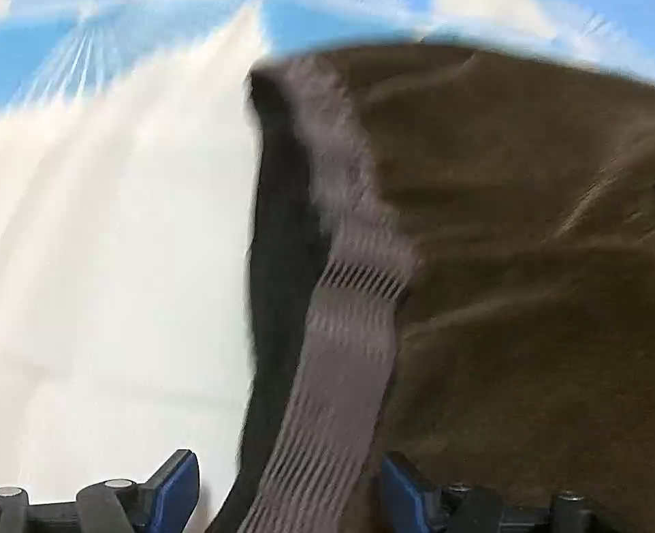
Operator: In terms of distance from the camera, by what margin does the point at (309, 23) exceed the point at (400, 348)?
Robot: Roughly 179 mm.
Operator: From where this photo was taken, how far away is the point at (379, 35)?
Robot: Roughly 380 mm.
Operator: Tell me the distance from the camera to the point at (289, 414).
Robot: Roughly 175 mm.
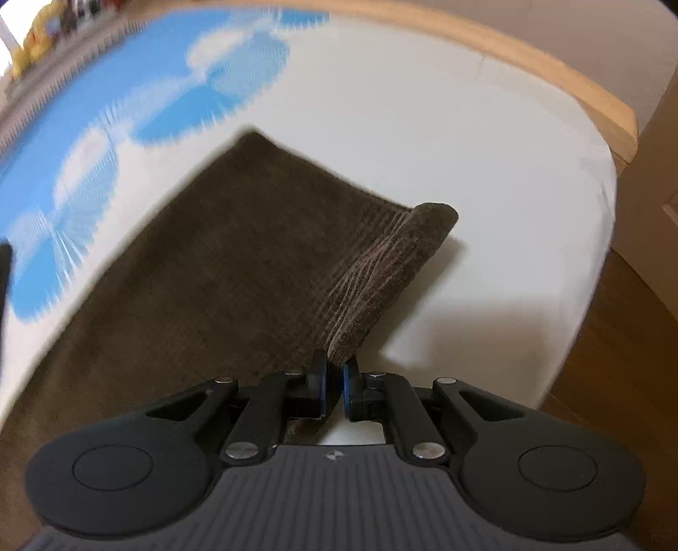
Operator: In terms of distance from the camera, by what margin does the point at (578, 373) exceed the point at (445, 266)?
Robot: Roughly 321 mm.
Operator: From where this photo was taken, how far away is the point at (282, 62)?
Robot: Roughly 334 mm.
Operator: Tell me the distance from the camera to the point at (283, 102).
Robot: Roughly 297 mm.
